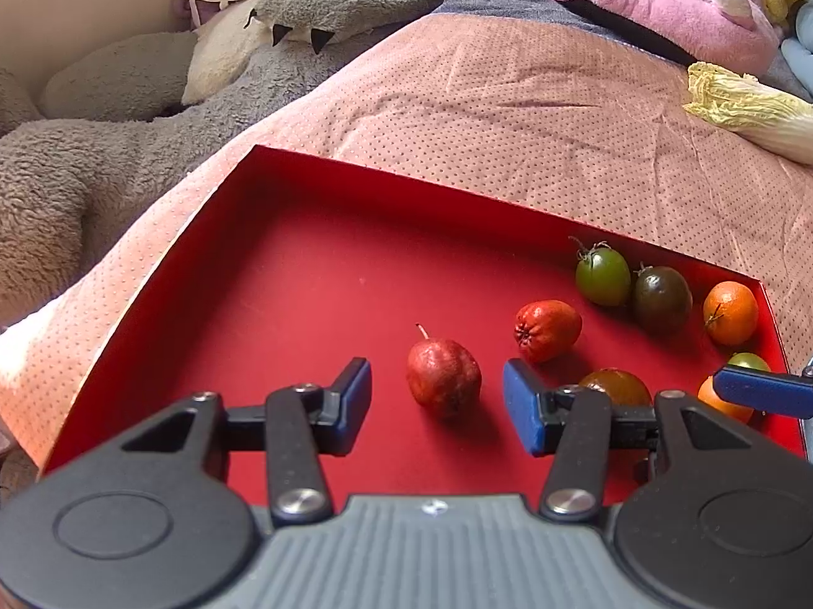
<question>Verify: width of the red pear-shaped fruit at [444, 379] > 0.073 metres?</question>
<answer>No.</answer>
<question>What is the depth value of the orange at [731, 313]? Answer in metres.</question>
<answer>The depth of the orange at [731, 313] is 0.23 metres.</answer>
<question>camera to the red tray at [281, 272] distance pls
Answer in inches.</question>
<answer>From where the picture was taken, the red tray at [281, 272] is about 9 inches away.</answer>
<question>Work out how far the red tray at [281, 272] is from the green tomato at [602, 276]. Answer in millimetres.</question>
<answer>Measured point to point, the red tray at [281, 272] and the green tomato at [602, 276] are 169 millimetres apart.</answer>
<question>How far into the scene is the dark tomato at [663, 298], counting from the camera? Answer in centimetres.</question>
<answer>Relative to the camera, the dark tomato at [663, 298] sits at a depth of 23 centimetres.</answer>
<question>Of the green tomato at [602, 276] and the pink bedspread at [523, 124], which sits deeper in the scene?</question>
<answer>Of the pair the green tomato at [602, 276] and the pink bedspread at [523, 124], the one farther out is the pink bedspread.</answer>
